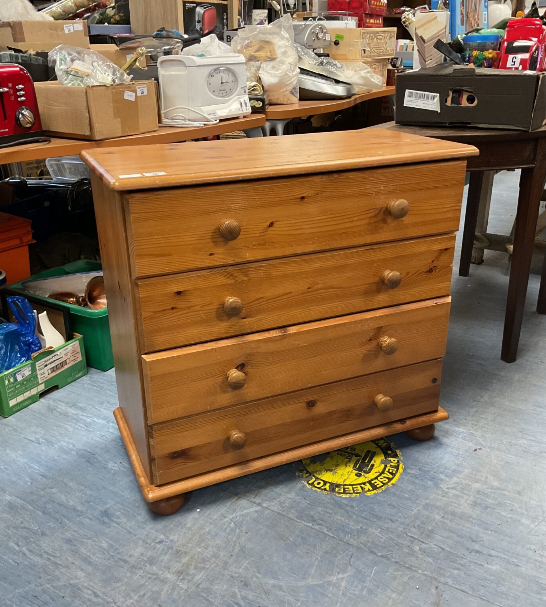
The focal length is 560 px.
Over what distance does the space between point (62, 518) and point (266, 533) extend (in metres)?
0.44

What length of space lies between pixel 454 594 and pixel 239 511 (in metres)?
0.45

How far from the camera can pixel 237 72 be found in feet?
6.67

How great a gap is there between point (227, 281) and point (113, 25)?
222 centimetres

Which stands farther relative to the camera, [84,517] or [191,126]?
[191,126]

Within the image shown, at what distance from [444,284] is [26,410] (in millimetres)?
1167

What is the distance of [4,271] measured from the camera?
194 centimetres

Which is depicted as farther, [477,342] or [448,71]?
[477,342]

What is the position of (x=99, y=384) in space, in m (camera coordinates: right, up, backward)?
(-0.52, -0.24, -1.70)

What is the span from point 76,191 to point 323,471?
5.19 ft

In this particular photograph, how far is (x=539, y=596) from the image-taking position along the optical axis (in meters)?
1.02

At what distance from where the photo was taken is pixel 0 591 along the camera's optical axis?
1020 millimetres

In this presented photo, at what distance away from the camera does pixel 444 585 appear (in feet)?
3.41

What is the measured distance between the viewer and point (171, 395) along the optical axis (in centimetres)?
109

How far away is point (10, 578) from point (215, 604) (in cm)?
39

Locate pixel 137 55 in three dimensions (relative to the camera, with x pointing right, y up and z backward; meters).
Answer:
(-0.46, 0.83, -1.90)

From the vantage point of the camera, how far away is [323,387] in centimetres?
125

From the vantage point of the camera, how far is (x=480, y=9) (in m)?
3.91

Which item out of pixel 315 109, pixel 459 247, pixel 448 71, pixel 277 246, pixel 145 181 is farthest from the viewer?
pixel 459 247

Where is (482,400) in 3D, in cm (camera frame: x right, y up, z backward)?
(59, -28, -160)

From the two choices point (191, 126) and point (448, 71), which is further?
point (191, 126)

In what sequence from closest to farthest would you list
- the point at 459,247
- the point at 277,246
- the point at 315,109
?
the point at 277,246 < the point at 315,109 < the point at 459,247

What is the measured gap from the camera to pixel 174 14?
9.18 feet
